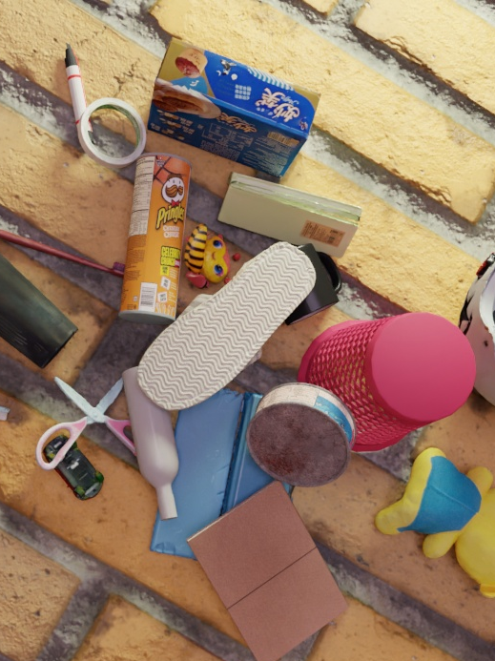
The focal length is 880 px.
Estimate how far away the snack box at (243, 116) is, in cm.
115.9
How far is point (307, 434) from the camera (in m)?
1.058
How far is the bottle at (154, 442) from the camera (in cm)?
112.1
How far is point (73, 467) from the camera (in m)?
1.103
